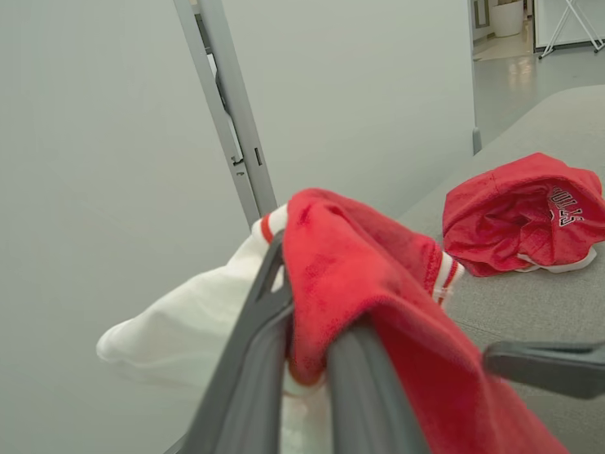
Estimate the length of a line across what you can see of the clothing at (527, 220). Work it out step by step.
Real span ≈ 13.3 cm
Endpoints: (525, 156), (530, 270)
Span in pixels = √((530 - 525)² + (270 - 156)²) = 114 px
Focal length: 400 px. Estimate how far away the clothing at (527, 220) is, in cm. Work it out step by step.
Distance = focal length × real span / span in pixels = 400 × 13.3 / 114 = 46.7 cm
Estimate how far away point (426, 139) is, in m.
1.19
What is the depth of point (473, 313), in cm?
45.9
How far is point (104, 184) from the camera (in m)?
0.57
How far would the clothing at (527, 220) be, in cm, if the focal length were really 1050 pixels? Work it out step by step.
Distance = focal length × real span / span in pixels = 1050 × 13.3 / 114 = 122.5 cm
